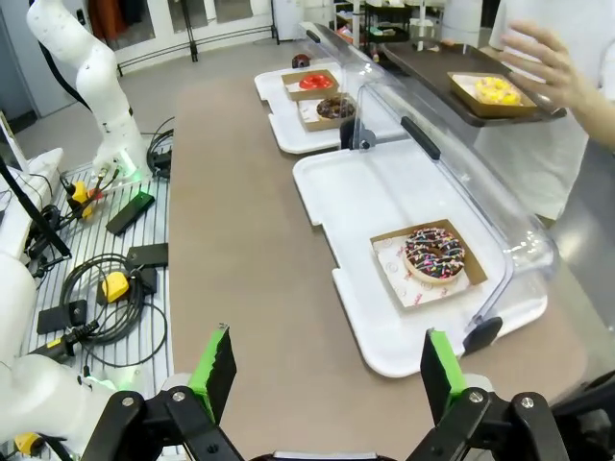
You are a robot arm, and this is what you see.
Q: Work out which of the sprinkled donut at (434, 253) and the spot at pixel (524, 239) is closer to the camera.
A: spot at pixel (524, 239)
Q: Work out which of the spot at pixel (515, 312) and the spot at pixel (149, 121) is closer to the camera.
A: spot at pixel (515, 312)
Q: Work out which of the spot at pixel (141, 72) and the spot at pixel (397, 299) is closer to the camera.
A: spot at pixel (397, 299)
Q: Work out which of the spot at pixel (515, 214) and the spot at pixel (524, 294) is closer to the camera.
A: spot at pixel (515, 214)
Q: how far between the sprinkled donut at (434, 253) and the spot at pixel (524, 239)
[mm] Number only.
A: 171
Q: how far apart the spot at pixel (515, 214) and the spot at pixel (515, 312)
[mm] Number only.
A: 162
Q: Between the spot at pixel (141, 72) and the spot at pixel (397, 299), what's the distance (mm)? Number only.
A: 4061
